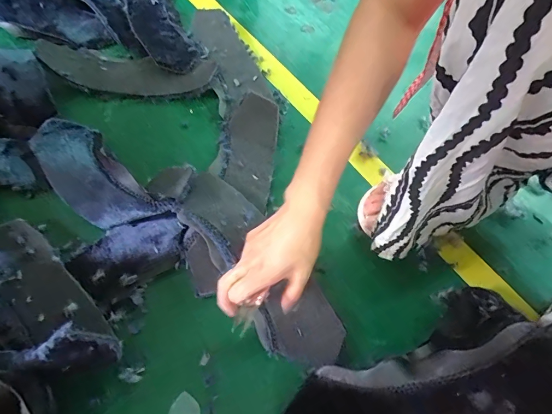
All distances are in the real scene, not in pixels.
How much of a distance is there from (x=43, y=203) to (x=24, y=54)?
0.789 feet

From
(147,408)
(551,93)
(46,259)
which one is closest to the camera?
(551,93)

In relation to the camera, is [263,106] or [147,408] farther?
[263,106]

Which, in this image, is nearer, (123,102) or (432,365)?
(432,365)

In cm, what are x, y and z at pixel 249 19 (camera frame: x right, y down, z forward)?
(-5.6, -39.8, 74.2)

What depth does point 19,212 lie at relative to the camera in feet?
1.61

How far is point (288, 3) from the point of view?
761 millimetres

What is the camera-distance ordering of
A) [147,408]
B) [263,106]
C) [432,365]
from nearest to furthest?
[432,365] < [147,408] < [263,106]

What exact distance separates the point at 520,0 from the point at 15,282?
53.3 centimetres

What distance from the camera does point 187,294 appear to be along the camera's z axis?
18.06 inches

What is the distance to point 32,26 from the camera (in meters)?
0.62

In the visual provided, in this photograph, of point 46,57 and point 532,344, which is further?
point 46,57

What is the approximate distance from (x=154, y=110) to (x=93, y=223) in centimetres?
21.8

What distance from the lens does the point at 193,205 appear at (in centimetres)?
46.3

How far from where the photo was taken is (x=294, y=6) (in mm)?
759

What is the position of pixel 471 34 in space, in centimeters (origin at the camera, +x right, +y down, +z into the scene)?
(10.6, -9.4, 19.0)

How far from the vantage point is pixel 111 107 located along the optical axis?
585 mm

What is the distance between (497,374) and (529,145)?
19.6 centimetres

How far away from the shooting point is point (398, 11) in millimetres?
311

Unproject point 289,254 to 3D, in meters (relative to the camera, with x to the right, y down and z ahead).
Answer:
(0.014, 0.050, 0.368)

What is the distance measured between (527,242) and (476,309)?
189 millimetres

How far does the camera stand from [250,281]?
1.228 feet

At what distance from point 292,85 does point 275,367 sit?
48.6 centimetres
